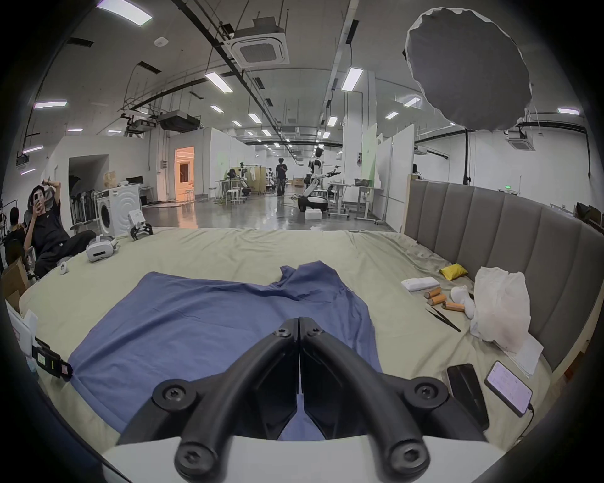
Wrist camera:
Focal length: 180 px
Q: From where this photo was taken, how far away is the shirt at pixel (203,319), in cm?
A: 33.6cm
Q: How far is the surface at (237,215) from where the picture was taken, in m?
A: 3.843m
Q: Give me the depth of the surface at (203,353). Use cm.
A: 25.5cm
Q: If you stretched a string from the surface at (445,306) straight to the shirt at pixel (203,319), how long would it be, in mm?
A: 620mm
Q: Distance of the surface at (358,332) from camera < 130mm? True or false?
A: false
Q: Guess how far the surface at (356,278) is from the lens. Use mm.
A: 540mm
